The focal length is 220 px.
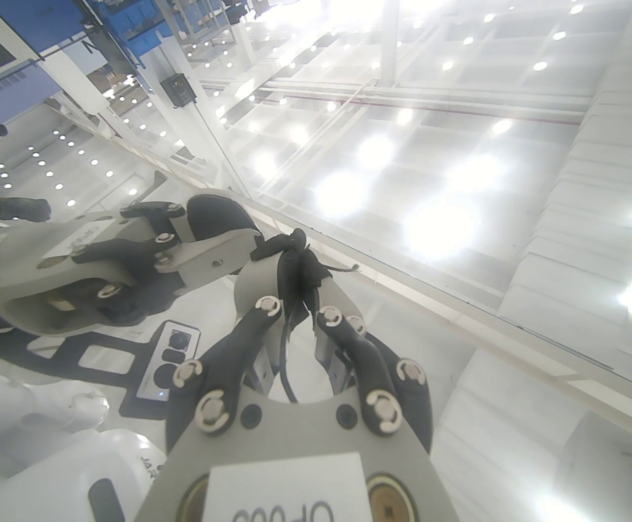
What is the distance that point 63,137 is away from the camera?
597.1 centimetres

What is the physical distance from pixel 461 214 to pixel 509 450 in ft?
7.67

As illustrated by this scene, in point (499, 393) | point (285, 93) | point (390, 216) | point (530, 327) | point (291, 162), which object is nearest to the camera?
point (530, 327)

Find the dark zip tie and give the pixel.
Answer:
(283, 345)

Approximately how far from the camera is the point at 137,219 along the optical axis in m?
0.15

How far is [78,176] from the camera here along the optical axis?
225.75 inches

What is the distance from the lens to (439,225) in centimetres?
247.1

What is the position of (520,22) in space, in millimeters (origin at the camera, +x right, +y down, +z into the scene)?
(3794, -4139, 3850)

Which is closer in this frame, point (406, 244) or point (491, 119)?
point (406, 244)

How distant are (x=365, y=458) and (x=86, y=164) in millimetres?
8574

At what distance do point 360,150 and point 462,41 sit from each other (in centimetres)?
319.3

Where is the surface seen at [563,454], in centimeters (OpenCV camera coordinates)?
(220.0, 165.0, 186.7)

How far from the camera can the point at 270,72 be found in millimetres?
5210

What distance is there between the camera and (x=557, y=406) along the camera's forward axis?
2016 millimetres

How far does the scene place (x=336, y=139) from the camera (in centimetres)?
384.7

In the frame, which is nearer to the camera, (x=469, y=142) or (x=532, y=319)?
(x=532, y=319)

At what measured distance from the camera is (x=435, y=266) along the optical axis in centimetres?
237.5

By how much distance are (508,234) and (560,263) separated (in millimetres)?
737
